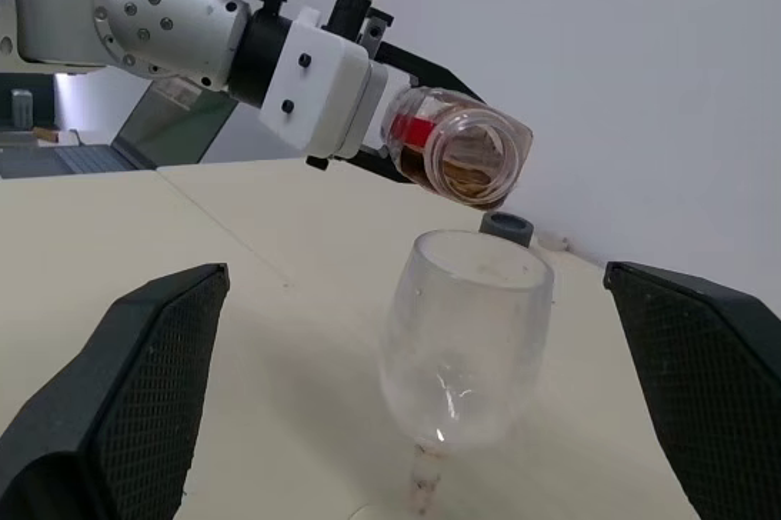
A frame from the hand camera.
For the amber drink, the width is four centimetres.
Seen from the camera, the amber drink lies at a depth of twenty-four centimetres.
